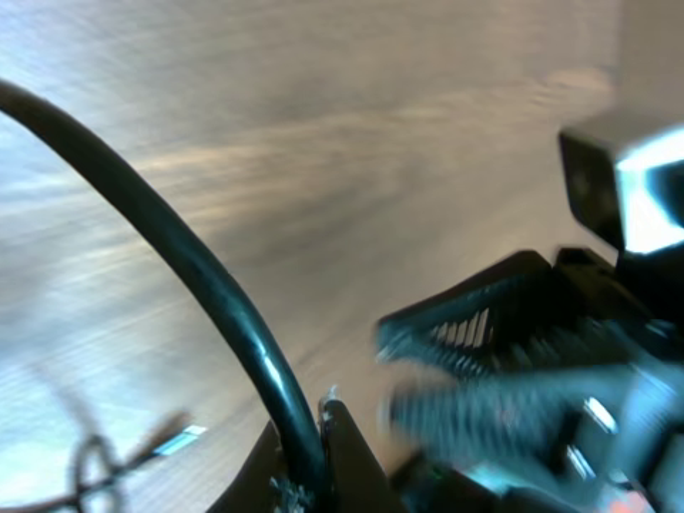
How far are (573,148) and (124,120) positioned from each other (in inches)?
8.25

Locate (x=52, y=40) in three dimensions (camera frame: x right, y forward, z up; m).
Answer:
(-0.134, 0.205, 0.100)

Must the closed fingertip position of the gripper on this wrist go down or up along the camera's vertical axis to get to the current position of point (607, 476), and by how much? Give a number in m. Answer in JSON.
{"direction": "down", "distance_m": 0.039}

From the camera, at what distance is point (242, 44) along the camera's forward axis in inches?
10.82

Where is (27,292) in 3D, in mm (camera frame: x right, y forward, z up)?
(-153, 217, -18)

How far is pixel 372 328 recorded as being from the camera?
42.0cm

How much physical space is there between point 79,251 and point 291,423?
0.21 metres

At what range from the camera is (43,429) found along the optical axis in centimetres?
23.4

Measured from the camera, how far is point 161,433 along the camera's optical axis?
286 millimetres

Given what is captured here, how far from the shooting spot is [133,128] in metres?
0.24

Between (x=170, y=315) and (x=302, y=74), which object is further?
(x=302, y=74)

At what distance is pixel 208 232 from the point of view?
28.3 centimetres

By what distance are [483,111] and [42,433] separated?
1.517ft

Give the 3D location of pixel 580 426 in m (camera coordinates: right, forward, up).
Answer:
(0.078, 0.155, -0.056)

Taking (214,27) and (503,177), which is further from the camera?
(503,177)

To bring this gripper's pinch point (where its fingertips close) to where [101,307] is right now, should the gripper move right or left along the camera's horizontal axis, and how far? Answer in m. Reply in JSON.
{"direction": "left", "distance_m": 0.125}

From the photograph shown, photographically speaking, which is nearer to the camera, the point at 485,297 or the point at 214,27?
the point at 485,297

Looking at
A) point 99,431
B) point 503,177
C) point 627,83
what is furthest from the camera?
point 627,83

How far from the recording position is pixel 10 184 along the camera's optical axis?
0.20m

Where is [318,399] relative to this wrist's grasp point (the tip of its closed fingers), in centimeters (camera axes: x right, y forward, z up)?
(-1.5, 29.1, -8.6)

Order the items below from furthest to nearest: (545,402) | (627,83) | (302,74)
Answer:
(627,83)
(302,74)
(545,402)

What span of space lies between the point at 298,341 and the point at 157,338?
115 millimetres

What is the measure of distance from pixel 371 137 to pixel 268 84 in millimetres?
105

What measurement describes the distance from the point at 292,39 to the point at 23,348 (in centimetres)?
23.9

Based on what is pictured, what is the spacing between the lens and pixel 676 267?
0.519 ft

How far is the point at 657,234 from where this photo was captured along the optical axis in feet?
0.50

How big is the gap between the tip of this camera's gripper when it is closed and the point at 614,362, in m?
0.10
